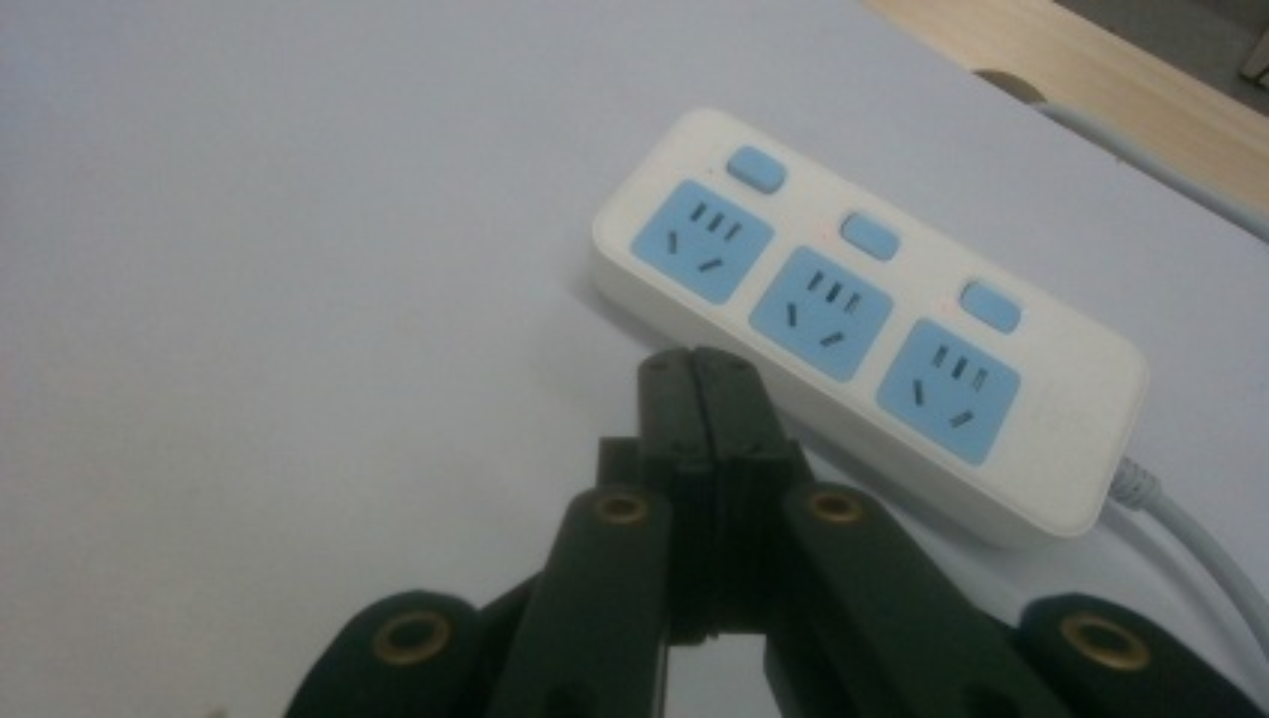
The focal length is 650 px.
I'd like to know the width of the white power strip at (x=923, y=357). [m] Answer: It measures about 0.074 m.
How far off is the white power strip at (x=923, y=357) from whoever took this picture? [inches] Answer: The camera is 7.5 in from the white power strip at (x=923, y=357).
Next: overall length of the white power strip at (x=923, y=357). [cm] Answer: Around 16.3 cm long.
